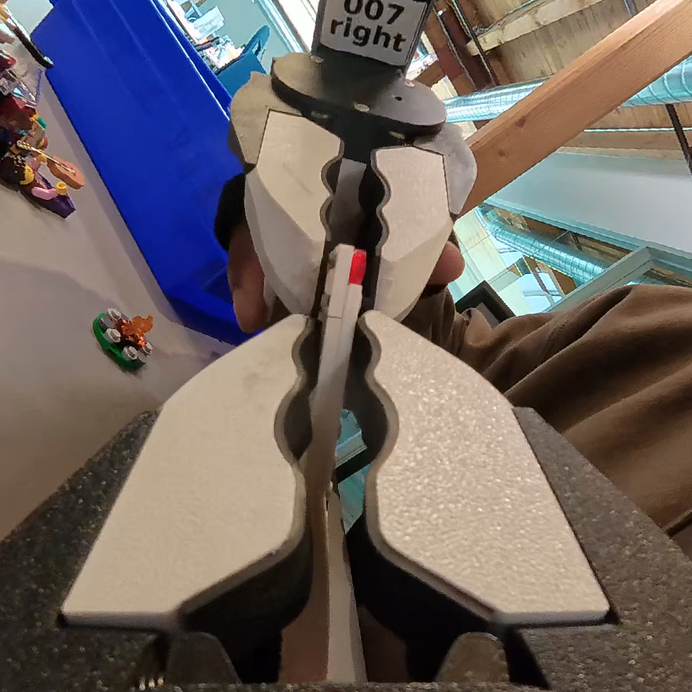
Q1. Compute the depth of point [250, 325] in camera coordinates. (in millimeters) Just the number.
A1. 201

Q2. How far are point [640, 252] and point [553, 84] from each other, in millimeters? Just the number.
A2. 1817

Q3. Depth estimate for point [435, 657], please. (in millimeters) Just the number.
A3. 71

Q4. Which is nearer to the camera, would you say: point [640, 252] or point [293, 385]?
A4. point [293, 385]

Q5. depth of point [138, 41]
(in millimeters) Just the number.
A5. 396

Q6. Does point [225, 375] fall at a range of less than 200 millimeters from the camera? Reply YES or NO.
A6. YES.

